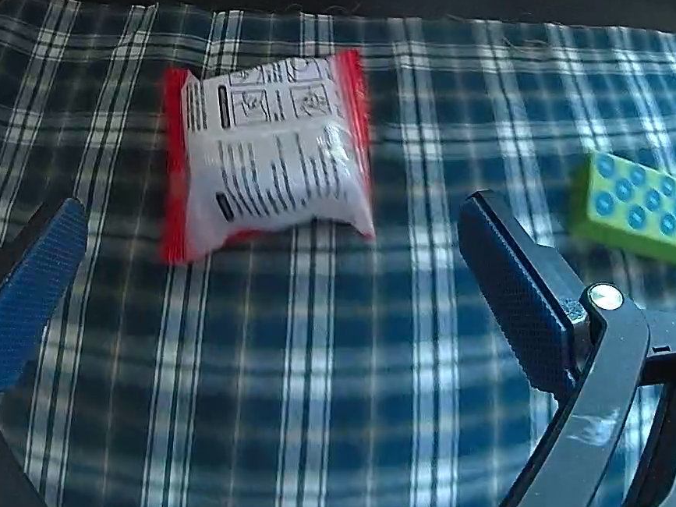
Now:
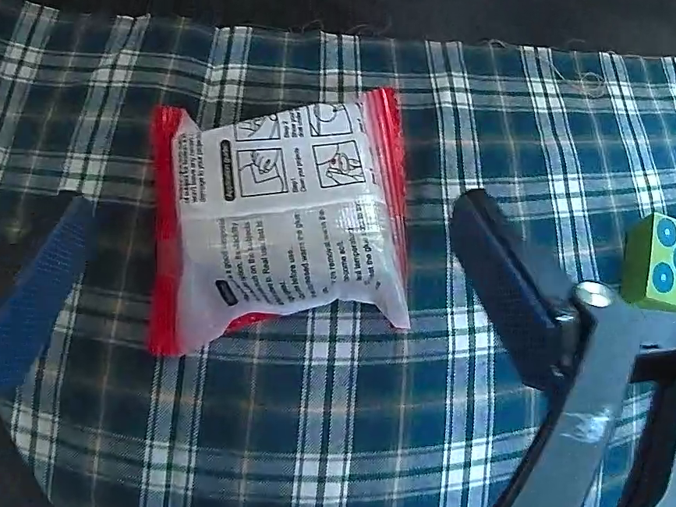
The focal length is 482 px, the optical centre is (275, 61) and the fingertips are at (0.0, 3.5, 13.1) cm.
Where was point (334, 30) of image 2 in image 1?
[311, 10]
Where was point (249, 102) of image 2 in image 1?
[242, 67]
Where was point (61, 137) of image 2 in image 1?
[87, 100]
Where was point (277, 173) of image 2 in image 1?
[262, 108]
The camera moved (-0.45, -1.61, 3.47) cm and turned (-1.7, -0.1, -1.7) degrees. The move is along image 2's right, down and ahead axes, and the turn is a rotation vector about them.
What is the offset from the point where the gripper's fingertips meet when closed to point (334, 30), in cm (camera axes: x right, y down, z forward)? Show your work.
Same point in image 1: (311, 10)
Lens distortion: small
Without the rotation = (311, 10) rotated by (1.7, 0.1, 1.7) degrees = (314, -3)
Disparity in y = -3 - 30 = -33 px
Pixels from centre = -3 - 61 = -64 px
Depth = (focal length * move down - pixels from centre * move ahead) / disparity = (482 * (-1.61) - (-64) * 3.47) / (-33) = (-776.02 - (-222.08)) / (-33) = -553.94 / (-33) = 16.8 cm
Right of the camera = (x - centre x) * depth / focal length = (334 - 275) * 16.8 / 482 = 2.1 cm
Down from the camera = (y - centre y) * depth / focal length = (30 - 61) * 16.8 / 482 = -1.1 cm
From the fingertips = (right, down, depth) - fingertips = (2.1, -1.1, 16.8) - (0.0, 3.5, 13.1) = (2.1, -4.6, 3.7) cm
Between the fingers? no
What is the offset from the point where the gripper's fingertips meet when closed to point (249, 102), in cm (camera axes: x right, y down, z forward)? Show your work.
Same point in image 1: (242, 67)
Lens distortion: small
Without the rotation = (242, 67) rotated by (1.7, 0.1, 1.7) degrees = (243, 52)
Disparity in y = 52 - 102 = -50 px
Pixels from centre = 52 - 61 = -9 px
Depth = (focal length * move down - pixels from centre * move ahead) / disparity = (482 * (-1.61) - (-9) * 3.47) / (-50) = (-776.02 - (-31.23)) / (-50) = -744.79 / (-50) = 14.9 cm
Right of the camera = (x - centre x) * depth / focal length = (249 - 275) * 14.9 / 482 = -0.8 cm
Down from the camera = (y - centre y) * depth / focal length = (102 - 61) * 14.9 / 482 = 1.3 cm
From the fingertips = (right, down, depth) - fingertips = (-0.8, 1.3, 14.9) - (0.0, 3.5, 13.1) = (-0.8, -2.2, 1.8) cm
Between the fingers? no
